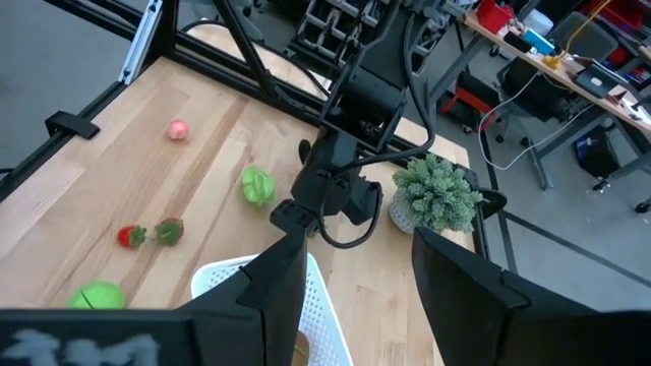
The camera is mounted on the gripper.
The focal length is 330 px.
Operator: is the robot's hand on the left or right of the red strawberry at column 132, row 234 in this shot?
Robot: right
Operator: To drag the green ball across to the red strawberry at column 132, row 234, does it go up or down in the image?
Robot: up
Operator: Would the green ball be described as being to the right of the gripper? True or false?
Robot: false
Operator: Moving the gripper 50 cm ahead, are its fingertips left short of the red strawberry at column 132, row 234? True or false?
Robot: false
